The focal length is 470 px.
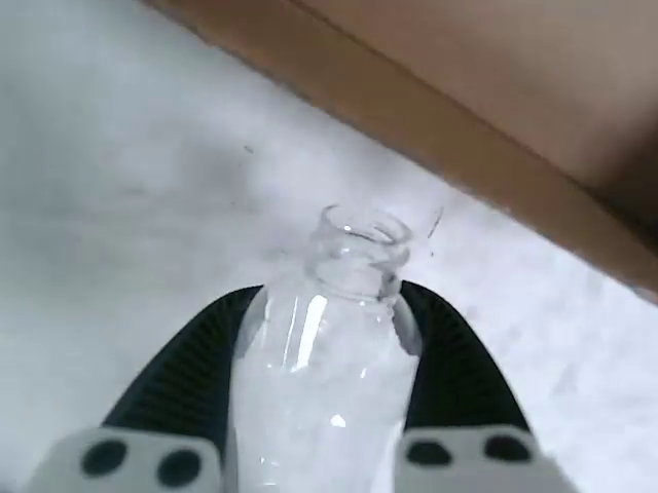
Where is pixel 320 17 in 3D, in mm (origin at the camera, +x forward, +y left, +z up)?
(120, 1, 57)

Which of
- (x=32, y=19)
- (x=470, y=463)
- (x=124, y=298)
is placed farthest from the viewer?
(x=124, y=298)

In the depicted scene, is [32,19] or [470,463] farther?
[32,19]

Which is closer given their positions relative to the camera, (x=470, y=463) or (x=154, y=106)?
(x=470, y=463)

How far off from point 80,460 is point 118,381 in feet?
0.468

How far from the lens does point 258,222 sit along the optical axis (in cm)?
15.9

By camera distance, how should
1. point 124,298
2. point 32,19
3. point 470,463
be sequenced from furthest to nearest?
point 124,298 → point 32,19 → point 470,463

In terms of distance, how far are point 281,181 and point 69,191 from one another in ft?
0.244

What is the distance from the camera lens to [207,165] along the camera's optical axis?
0.497ft

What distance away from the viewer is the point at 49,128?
0.499ft

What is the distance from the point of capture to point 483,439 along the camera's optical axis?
7.7 cm

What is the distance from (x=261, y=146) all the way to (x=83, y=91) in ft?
0.189

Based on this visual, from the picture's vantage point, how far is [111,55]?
0.139m

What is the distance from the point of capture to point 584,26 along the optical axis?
0.389 feet

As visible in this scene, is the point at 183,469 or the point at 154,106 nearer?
the point at 183,469

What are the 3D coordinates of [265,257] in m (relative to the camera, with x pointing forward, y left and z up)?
(0.166, 0.020, -0.006)

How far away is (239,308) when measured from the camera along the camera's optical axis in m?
0.118

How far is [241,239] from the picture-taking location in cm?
16.4

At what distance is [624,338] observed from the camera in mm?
174

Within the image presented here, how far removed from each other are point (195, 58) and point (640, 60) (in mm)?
121

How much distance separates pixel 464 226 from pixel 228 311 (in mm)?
83

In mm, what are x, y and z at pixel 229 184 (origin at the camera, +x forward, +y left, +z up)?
(154, 31, 18)
